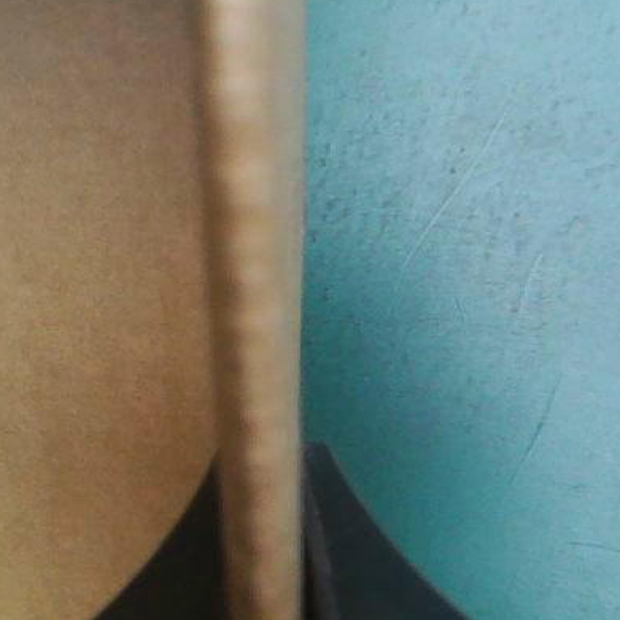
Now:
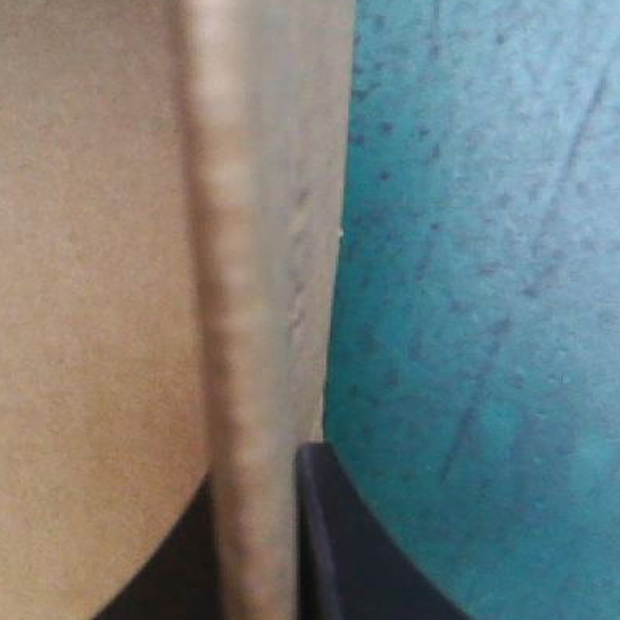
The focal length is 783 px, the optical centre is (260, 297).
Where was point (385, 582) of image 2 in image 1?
on the gripper
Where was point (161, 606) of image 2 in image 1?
on the gripper
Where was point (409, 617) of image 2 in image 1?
on the gripper
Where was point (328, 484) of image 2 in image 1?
on the gripper
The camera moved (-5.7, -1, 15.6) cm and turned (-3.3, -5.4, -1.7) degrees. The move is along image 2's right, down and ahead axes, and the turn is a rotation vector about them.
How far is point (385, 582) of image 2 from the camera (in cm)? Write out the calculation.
Match in image 1: it moves with the camera, so can't triangulate
Depth by eye ≈ 8.1 cm
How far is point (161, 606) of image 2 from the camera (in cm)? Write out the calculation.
Match in image 1: it moves with the camera, so can't triangulate
Depth by eye ≈ 7.7 cm
